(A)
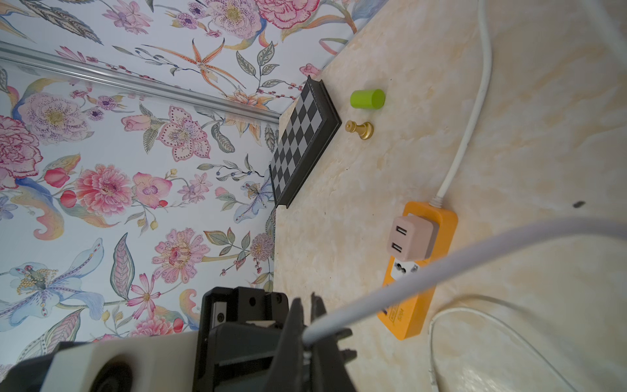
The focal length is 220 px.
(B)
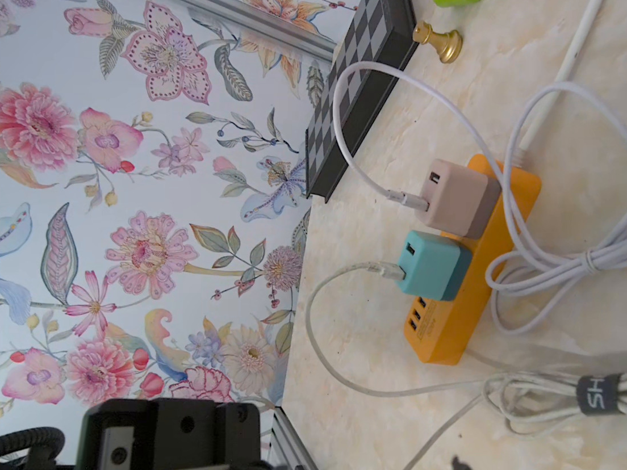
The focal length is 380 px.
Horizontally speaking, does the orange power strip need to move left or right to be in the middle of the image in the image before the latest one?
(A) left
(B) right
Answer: A
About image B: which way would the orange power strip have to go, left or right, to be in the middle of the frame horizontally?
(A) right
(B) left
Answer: B
